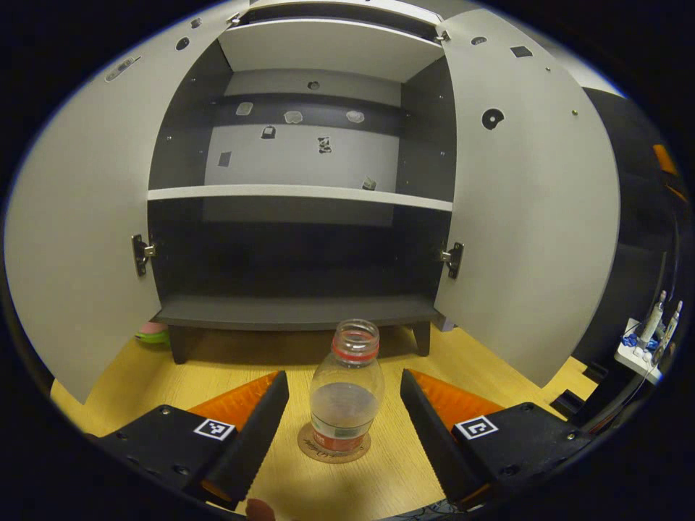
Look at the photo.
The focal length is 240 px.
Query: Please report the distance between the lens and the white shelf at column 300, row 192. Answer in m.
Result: 0.266 m.
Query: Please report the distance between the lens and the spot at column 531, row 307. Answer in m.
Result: 0.184 m.
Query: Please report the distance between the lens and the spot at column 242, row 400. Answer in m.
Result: 0.096 m.
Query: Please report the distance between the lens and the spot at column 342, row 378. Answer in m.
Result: 0.136 m.
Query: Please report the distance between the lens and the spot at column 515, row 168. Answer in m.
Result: 0.200 m.
